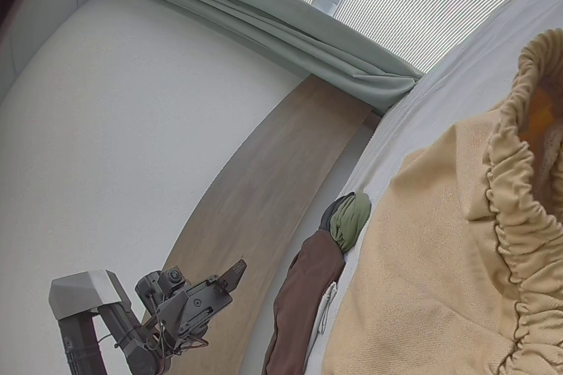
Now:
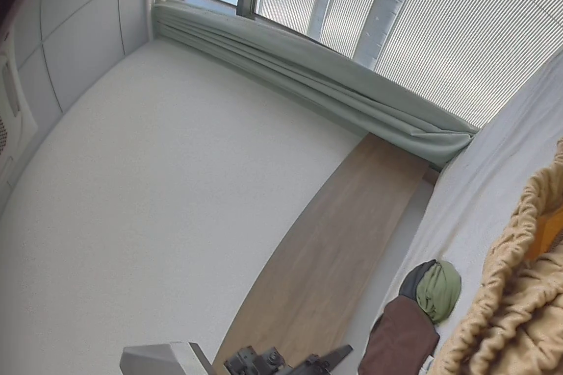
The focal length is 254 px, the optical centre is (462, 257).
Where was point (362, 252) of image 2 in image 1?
[293, 195]
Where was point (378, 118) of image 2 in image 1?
[320, 58]
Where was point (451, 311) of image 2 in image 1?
[356, 237]
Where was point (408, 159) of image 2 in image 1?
[350, 103]
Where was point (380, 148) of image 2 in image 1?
[321, 90]
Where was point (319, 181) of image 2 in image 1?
[254, 122]
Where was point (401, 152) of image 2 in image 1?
[343, 95]
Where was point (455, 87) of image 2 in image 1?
[404, 30]
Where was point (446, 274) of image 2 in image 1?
[357, 202]
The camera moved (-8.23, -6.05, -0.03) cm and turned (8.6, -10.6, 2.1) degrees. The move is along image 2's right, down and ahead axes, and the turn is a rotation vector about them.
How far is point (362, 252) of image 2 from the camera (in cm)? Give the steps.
In image 1: (293, 195)
Lens distortion: too large to triangulate
Estimated depth ≈ 103.0 cm
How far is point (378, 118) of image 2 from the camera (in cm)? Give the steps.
In image 1: (320, 58)
Lens distortion: too large to triangulate
Estimated depth ≈ 112.9 cm
